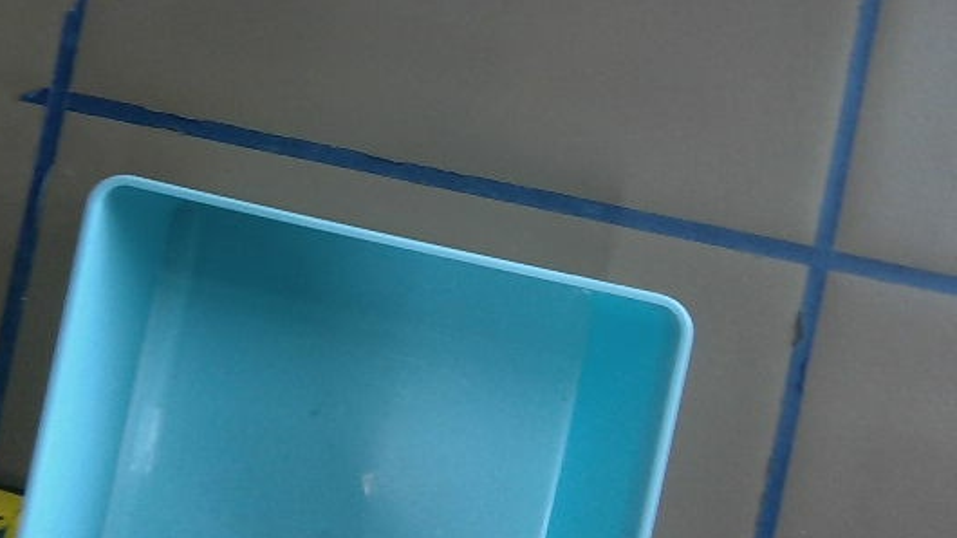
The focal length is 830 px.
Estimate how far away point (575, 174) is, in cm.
43.8
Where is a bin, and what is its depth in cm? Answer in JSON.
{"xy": [343, 423], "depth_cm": 43.4}
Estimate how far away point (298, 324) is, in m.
0.435
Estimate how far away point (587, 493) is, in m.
0.397
